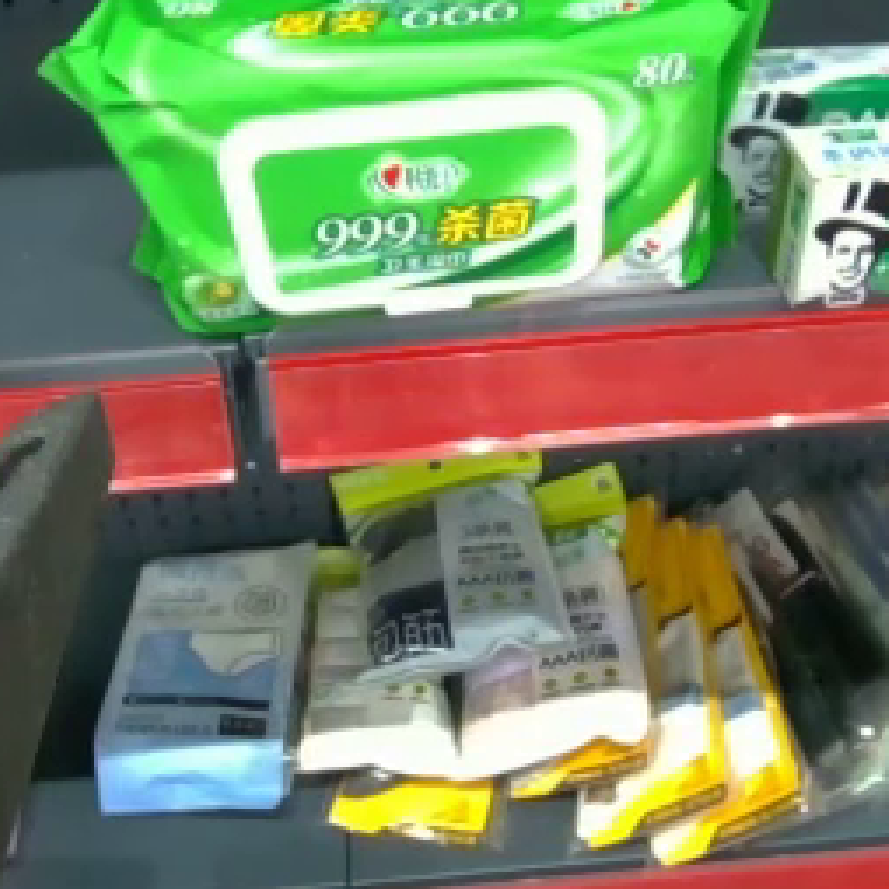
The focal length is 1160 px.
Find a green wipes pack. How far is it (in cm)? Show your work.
Position in the image: (407, 134)
Opposite edges: (124, 161), (724, 111)
Apparent size = sqrt((724 - 124)**2 + (161 - 111)**2) = 602 px
Actual size ~ 17.9 cm
Distance from the camera = focal length * actual size / apparent size = 1160 * 17.9 / 602 = 34.5 cm
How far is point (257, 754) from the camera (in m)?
0.709
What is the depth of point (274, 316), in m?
0.385
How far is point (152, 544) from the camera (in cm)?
83.0
